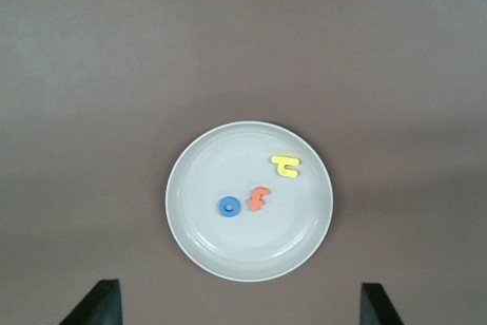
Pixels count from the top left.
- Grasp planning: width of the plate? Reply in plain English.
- The physical width of the plate comes out to 7.8 inches.
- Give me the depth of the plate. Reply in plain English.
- The camera sees the plate at a depth of 19.7 inches.
